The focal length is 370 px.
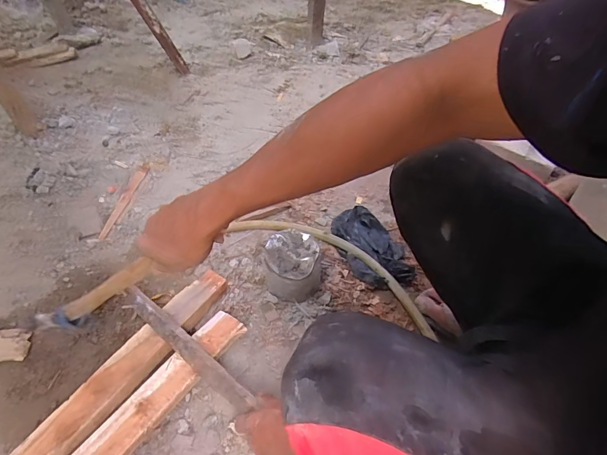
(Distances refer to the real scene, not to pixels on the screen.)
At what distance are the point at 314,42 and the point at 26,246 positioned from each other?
4.062 feet

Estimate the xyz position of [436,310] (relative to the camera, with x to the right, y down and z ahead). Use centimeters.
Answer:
(24.6, 15.3, 69.4)

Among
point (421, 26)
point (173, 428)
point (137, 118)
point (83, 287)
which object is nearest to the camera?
point (173, 428)

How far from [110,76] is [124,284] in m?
1.195

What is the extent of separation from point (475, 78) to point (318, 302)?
1.791 feet

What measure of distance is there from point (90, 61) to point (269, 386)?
1.451 metres

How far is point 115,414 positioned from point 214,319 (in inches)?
8.20

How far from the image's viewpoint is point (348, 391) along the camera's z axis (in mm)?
274

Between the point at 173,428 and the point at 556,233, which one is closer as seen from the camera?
the point at 556,233

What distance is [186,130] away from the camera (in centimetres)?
114.3

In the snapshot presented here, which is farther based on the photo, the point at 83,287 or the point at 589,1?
the point at 83,287

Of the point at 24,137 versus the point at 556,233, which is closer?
the point at 556,233

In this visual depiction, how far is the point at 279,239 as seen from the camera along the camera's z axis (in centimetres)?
74.5

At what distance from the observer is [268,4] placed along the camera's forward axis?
6.080ft

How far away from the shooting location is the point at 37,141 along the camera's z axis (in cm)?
108.0

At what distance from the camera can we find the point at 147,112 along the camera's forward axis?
1210 mm

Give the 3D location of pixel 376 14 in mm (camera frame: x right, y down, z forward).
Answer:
(328, -953, 1676)

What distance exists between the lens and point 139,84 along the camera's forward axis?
1.359 meters

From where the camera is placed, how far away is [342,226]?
0.844m

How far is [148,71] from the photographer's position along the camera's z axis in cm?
142.5

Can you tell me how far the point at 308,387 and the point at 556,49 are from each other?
0.276 meters

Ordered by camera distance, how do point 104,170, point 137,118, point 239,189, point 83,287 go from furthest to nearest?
point 137,118
point 104,170
point 83,287
point 239,189

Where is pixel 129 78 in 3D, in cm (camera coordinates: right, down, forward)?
(-65.0, -55.5, 138.2)
